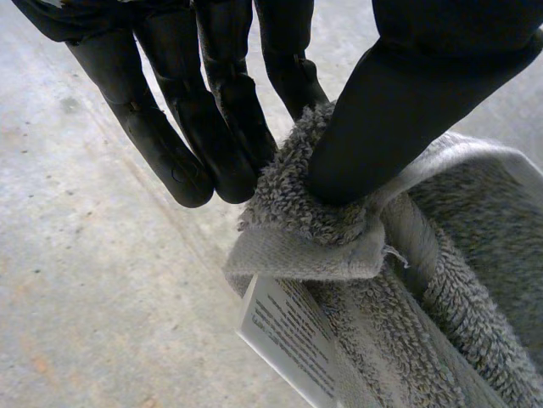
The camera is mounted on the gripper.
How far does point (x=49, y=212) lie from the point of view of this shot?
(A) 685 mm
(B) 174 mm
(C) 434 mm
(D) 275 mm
(A)
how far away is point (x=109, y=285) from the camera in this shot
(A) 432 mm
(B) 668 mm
(B)
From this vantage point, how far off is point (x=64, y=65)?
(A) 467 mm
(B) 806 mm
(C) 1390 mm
(B)
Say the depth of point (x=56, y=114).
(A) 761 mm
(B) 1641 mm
(A)
